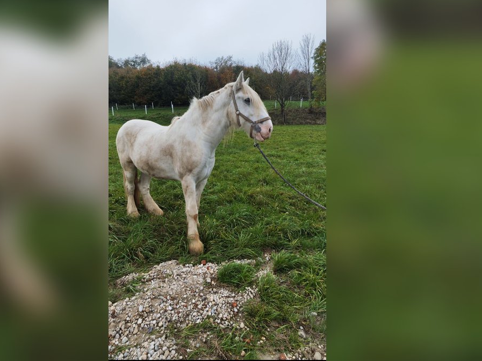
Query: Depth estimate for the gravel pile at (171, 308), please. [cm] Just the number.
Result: 256
